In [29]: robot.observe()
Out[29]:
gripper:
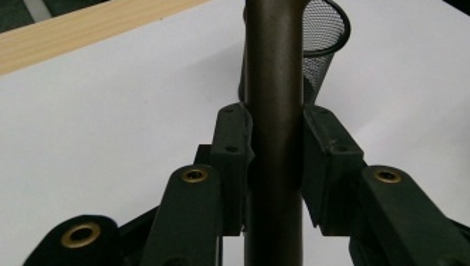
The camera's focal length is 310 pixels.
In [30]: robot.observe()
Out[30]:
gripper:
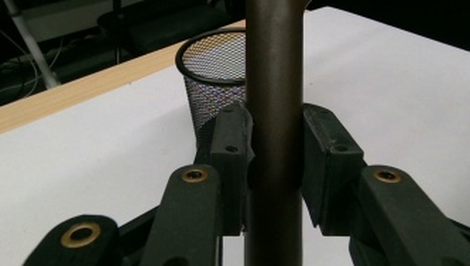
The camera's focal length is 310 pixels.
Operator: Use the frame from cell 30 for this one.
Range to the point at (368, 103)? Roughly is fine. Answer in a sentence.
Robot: Looking through the camera, the point at (368, 103) is about 34 cm away.
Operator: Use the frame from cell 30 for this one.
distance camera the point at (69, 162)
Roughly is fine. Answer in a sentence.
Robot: The point at (69, 162) sits 31 cm from the camera.
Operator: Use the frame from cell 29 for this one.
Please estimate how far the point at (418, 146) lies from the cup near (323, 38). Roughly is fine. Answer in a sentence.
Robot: The cup near (323, 38) lies at a distance from the point at (418, 146) of about 15 cm.
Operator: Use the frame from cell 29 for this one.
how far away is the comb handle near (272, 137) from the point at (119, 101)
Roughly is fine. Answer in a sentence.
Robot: The Euclidean distance from the point at (119, 101) to the comb handle near (272, 137) measures 27 cm.
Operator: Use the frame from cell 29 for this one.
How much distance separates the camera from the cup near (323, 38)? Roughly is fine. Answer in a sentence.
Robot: From where the picture was taken, the cup near (323, 38) is about 28 cm away.
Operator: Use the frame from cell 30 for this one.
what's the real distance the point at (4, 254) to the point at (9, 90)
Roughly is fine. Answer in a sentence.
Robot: The 3D distance between the point at (4, 254) and the point at (9, 90) comes to 170 cm.
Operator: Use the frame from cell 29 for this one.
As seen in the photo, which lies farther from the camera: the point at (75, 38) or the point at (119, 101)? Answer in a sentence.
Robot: Checking the point at (75, 38) against the point at (119, 101), the farther from the camera turns out to be the point at (75, 38).
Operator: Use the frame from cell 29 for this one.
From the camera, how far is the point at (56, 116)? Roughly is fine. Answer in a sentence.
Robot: Relative to the camera, the point at (56, 116) sits at a depth of 30 cm.
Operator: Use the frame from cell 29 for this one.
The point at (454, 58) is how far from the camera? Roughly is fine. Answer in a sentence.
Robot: The z-distance from the camera to the point at (454, 58) is 39 cm.
